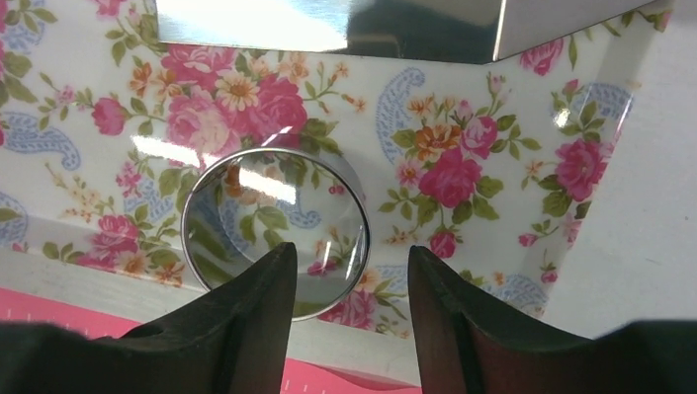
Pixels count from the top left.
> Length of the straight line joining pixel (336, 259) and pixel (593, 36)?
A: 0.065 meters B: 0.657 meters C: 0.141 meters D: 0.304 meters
C
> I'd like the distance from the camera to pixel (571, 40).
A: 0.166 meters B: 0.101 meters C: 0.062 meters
A
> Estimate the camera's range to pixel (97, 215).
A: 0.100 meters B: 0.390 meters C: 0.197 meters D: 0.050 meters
C
